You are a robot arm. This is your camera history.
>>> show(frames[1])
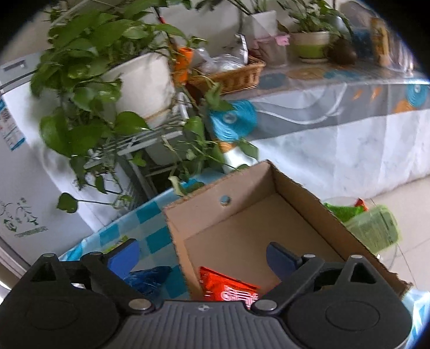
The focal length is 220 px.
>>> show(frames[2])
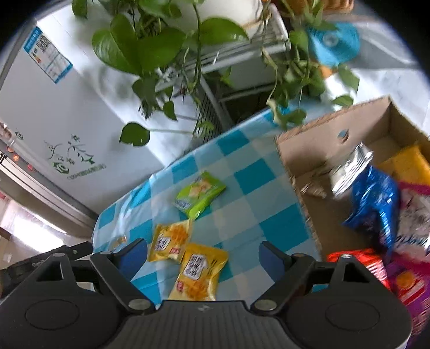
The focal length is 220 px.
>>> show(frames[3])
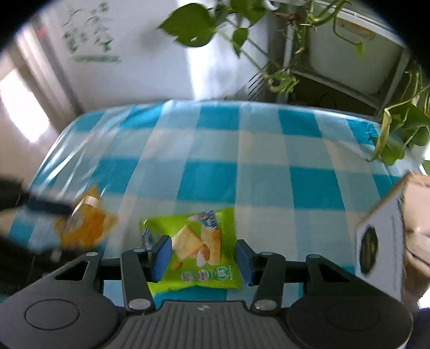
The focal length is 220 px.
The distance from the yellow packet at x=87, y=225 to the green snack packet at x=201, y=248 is eleven centimetres.
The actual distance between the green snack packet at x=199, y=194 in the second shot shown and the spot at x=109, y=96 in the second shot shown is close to twenty-three centimetres.
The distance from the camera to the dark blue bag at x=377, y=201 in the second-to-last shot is sixteen centimetres.
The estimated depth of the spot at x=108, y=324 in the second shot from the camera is four centimetres.
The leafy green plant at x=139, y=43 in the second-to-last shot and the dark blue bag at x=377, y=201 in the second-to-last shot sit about thirty centimetres from each other.
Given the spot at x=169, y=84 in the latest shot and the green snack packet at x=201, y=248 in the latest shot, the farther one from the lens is the spot at x=169, y=84 in the latest shot.
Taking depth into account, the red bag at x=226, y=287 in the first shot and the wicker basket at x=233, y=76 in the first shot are forty-four centimetres apart.
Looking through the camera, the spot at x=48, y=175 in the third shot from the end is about thirty-six centimetres away.
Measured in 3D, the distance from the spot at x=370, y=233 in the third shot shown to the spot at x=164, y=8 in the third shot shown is thirty-one centimetres.
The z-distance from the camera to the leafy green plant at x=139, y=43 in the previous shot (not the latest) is twenty-one centimetres.
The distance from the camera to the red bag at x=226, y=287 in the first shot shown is twenty centimetres.
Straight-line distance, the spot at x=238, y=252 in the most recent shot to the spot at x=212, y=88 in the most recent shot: twenty-seven centimetres.
